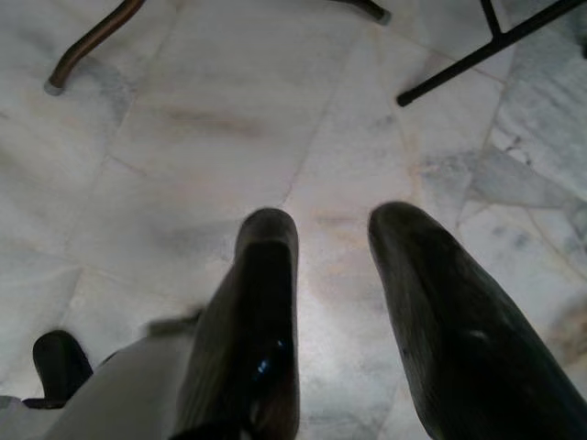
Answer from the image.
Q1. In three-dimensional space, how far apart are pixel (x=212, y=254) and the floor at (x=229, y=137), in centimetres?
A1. They're about 19.5 cm apart.

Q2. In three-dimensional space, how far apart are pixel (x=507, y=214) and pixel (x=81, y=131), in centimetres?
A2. They're about 74.6 cm apart.

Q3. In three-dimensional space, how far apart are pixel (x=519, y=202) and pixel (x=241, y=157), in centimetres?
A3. They're about 51.1 cm apart.

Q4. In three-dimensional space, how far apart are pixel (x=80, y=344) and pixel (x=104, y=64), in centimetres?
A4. They're about 44.5 cm apart.

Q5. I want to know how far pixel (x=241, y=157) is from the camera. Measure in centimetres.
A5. 62.0 cm or so.

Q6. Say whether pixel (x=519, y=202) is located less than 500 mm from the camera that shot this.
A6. No.

